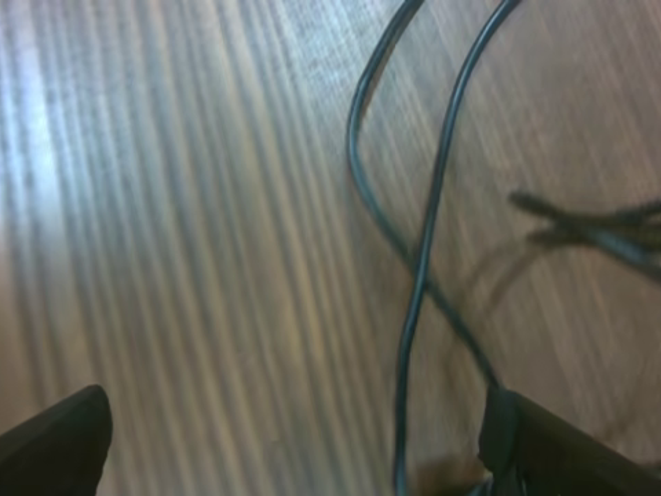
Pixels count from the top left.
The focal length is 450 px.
1. Camera distance of point (x=146, y=347)? Measure in centimetres.
14.6cm
2. the depth at point (x=72, y=383)? Measure in centimetres.
14.5cm
3. Find the real distance, not the image one, between point (x=25, y=415) and point (x=153, y=387). Measure in centimetres.
4.5cm
4. What's the depth to point (x=415, y=105)? Measure in centimetres.
15.4cm
5. Give the depth of point (x=634, y=252) relative to the camera. Measure in centimetres.
15.2cm
6. Judging from the image, how far is point (x=8, y=126) from point (x=634, y=252)? Measure in centimetres.
21.8cm
7. what is distance between point (x=72, y=383) and point (x=415, y=105)
Measure in centimetres.
15.0cm
